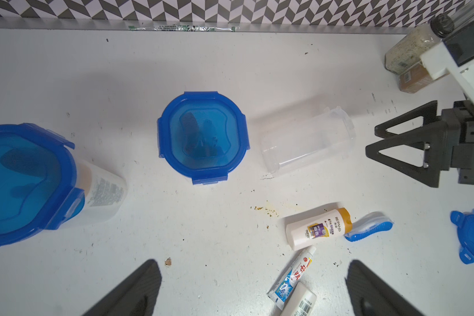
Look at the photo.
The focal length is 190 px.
The planar move that aligns the end effector with the toothpaste tube at (286, 284) is 2.6 inches to the right and 8.8 inches down.
Reaching the blue lid at (201, 124) means the fingers travel 1.7 inches to the left, 1.0 inches up and 5.0 inches forward.
The approach depth from the fingertips to the toothpaste tube at (286, 284) is about 5.0 inches.
